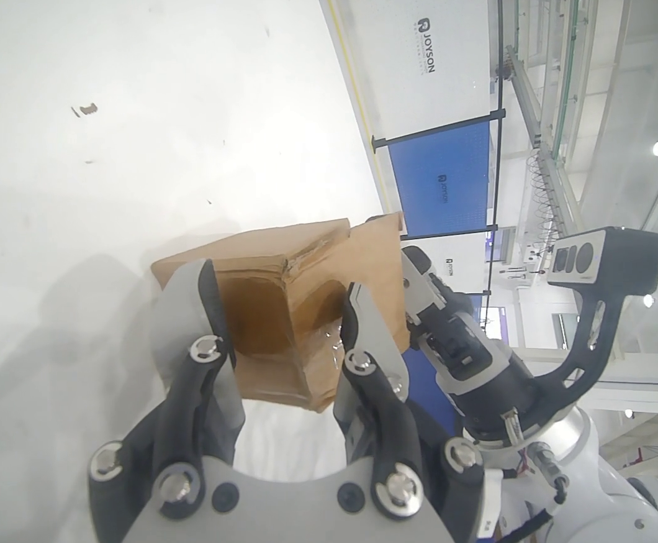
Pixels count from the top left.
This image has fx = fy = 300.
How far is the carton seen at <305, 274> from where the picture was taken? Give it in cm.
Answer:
11.7 cm
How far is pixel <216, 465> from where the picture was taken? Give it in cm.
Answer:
6.0 cm
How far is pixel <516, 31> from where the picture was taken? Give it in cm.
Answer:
446.8 cm
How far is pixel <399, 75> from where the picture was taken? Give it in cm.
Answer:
276.5 cm
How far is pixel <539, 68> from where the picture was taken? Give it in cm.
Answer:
492.2 cm
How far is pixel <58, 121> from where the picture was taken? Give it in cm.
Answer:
10.7 cm
